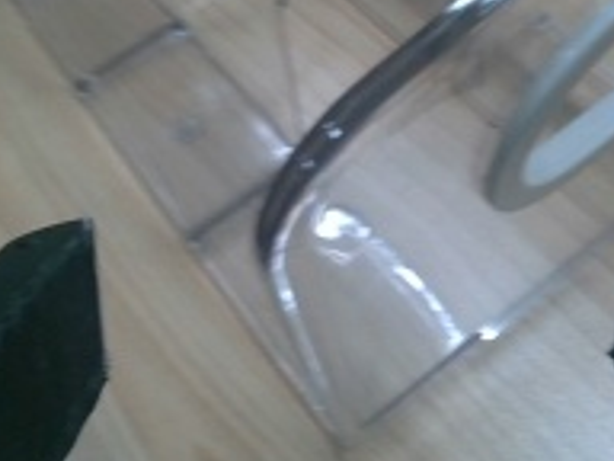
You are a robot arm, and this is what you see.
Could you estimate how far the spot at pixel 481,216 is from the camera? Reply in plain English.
The depth of the spot at pixel 481,216 is 211 mm.
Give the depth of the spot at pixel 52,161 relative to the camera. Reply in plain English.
From the lens, the spot at pixel 52,161 is about 242 mm away.
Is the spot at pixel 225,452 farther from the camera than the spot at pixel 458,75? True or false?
False
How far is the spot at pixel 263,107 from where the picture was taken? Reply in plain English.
The spot at pixel 263,107 is at a depth of 239 mm.
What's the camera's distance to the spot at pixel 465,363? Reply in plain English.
From the viewpoint of this photo, the spot at pixel 465,363 is 193 mm away.
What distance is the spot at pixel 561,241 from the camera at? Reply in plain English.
Seen from the camera, the spot at pixel 561,241 lies at a depth of 204 mm.
